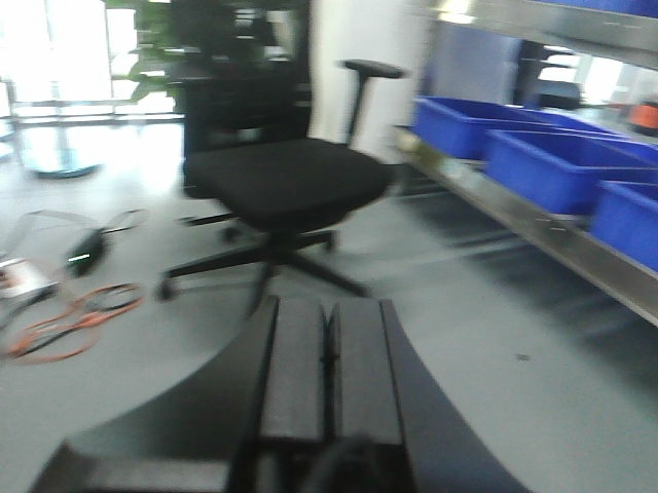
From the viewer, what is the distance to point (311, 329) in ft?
0.341

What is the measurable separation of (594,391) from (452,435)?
1571 millimetres

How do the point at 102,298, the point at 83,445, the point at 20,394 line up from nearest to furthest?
the point at 83,445 → the point at 20,394 → the point at 102,298

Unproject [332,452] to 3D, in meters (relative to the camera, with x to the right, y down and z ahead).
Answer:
(0.002, 0.034, 0.075)

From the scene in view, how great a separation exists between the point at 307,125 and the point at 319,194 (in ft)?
2.373

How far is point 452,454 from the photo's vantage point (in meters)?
0.070

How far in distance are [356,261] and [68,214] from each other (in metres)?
1.193

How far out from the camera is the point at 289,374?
9.0 cm

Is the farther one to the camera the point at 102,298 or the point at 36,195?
the point at 36,195

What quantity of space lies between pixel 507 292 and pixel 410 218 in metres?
0.624

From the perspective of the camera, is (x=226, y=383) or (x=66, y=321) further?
(x=66, y=321)

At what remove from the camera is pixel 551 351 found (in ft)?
4.986

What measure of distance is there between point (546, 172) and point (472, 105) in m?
0.600

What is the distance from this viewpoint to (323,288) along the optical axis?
1599mm

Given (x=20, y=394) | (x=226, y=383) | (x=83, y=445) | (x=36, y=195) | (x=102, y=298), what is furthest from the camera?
(x=36, y=195)

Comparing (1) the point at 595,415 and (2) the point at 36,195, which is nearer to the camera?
(1) the point at 595,415

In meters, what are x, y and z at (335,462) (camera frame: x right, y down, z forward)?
(0.003, 0.035, 0.074)

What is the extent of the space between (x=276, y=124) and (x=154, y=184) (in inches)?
34.77

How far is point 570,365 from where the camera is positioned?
1.477m

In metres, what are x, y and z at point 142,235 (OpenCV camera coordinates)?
(-0.668, 0.046, 1.962)

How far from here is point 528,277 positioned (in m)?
1.922

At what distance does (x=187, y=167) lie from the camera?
1.469 m

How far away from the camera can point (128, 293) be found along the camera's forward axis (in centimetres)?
159.8
